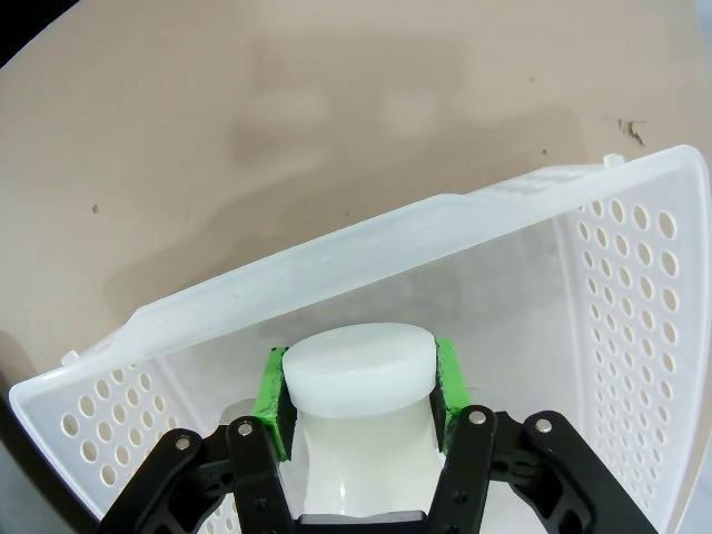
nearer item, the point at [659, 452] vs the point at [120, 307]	point at [659, 452]
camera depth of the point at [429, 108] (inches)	5
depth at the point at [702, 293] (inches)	3
